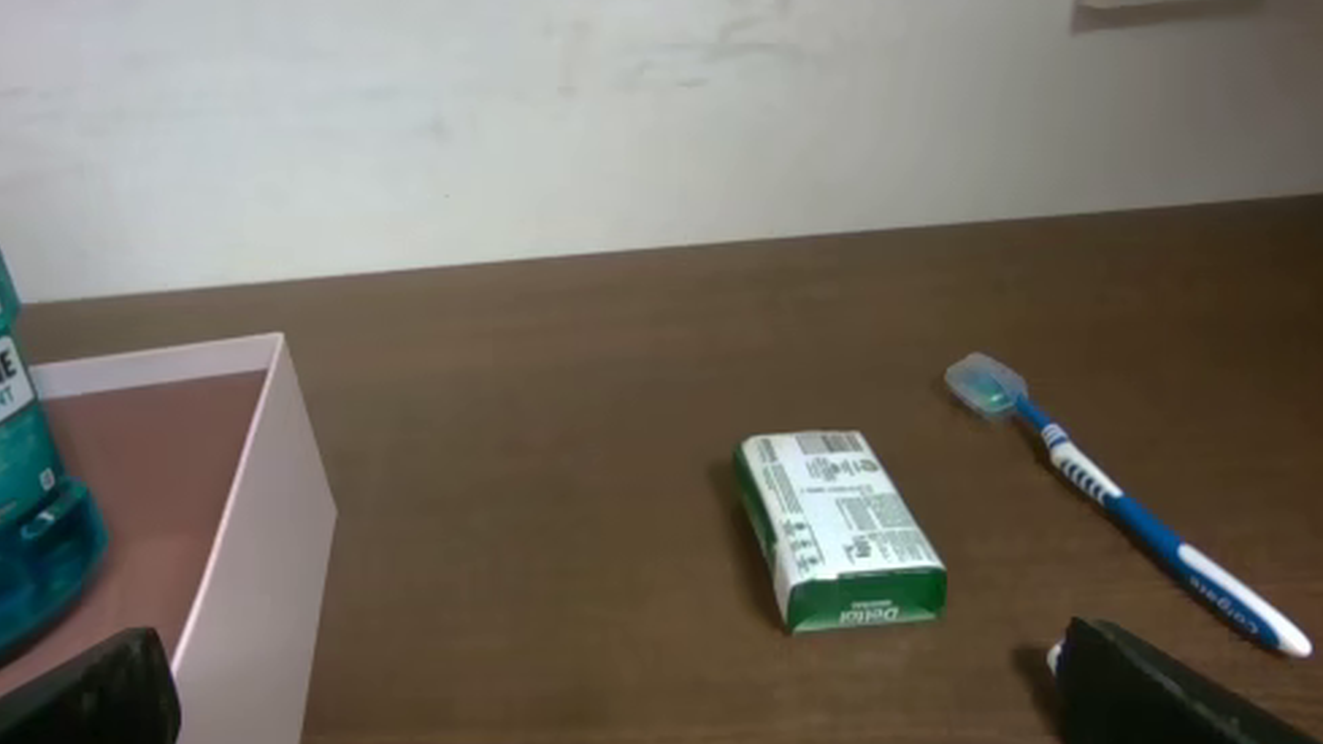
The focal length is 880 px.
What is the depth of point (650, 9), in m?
0.556
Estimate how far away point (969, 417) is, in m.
0.421
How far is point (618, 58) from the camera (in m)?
0.569
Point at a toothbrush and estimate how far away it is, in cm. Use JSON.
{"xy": [988, 385], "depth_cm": 42.1}
